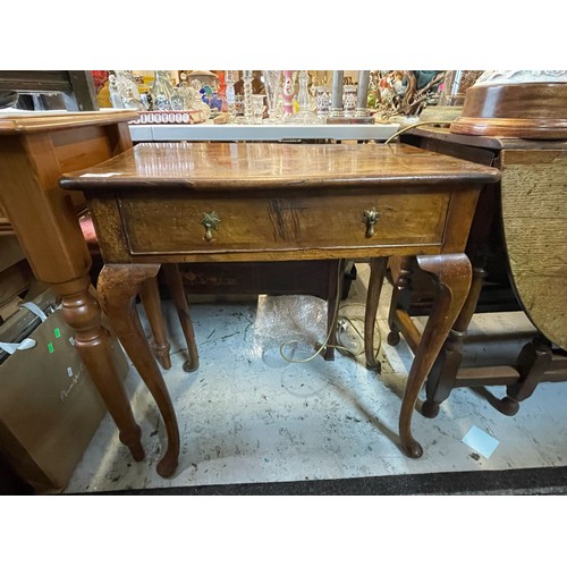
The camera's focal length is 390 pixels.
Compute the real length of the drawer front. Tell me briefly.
Measured along its longest side, the drawer front is about 22.0 inches.
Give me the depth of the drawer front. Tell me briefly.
The drawer front sits 26.6 inches from the camera.
